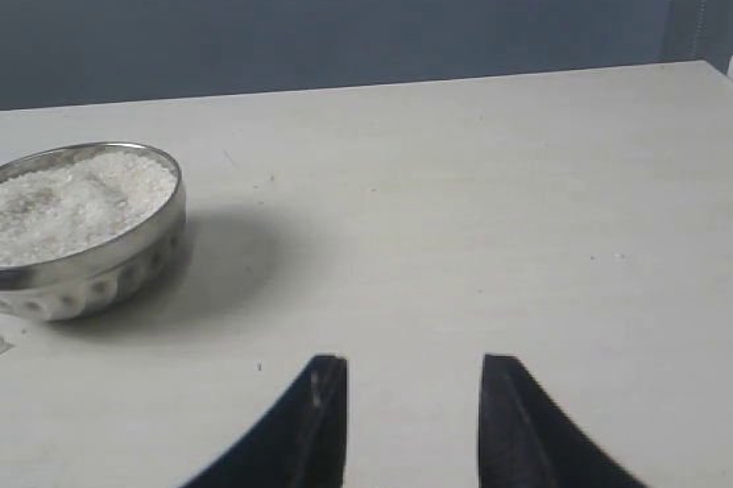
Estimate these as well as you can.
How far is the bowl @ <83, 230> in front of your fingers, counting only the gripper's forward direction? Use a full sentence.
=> Ignoring sideways offset, the bowl @ <83, 230> is ahead of the fingertips along the gripper's axis by 252 millimeters.
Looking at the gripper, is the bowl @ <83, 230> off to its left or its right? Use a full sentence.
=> Relative to the gripper, the bowl @ <83, 230> is on the left.
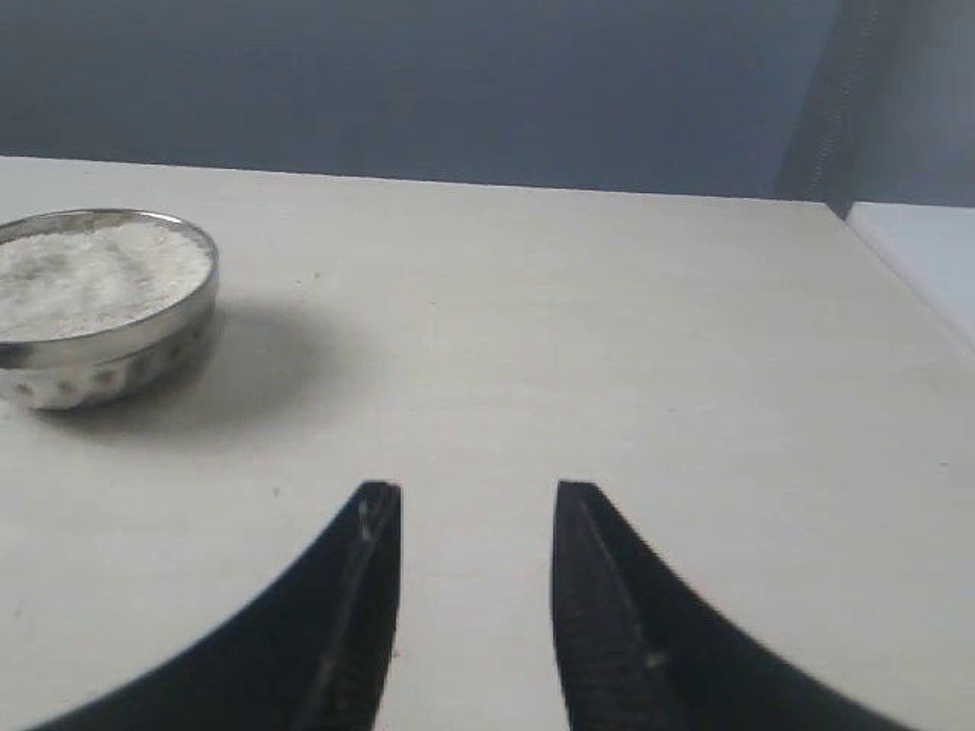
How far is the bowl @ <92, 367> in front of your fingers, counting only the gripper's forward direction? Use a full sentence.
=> Ignoring sideways offset, the bowl @ <92, 367> is ahead of the fingertips along the gripper's axis by 224 millimeters.
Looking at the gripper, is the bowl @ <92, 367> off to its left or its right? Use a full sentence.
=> Relative to the gripper, the bowl @ <92, 367> is on the left.
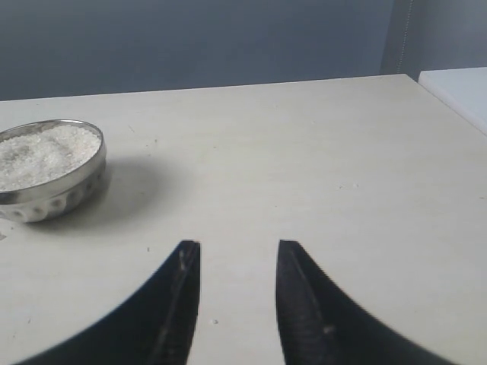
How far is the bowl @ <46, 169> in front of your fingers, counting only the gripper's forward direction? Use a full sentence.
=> Ignoring sideways offset, the bowl @ <46, 169> is ahead of the fingertips along the gripper's axis by 253 millimeters.
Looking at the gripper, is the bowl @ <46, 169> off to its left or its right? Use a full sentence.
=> Relative to the gripper, the bowl @ <46, 169> is on the left.
